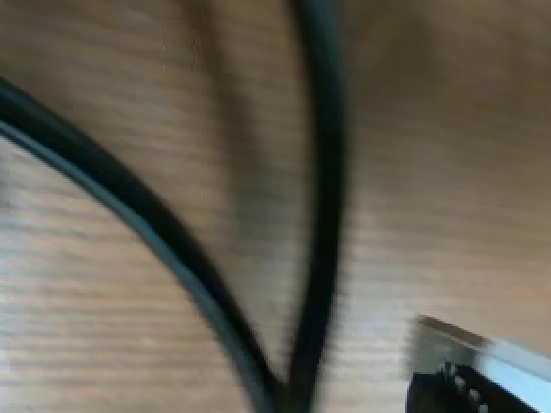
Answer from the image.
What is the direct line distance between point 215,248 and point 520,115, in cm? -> approx. 9.4 cm
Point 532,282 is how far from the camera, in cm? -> approx. 23.1 cm
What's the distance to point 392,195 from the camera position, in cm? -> approx. 17.0 cm
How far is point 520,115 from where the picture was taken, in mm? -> approx. 182 mm
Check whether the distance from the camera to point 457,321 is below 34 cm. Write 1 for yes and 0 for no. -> 1
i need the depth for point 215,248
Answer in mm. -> approx. 147 mm
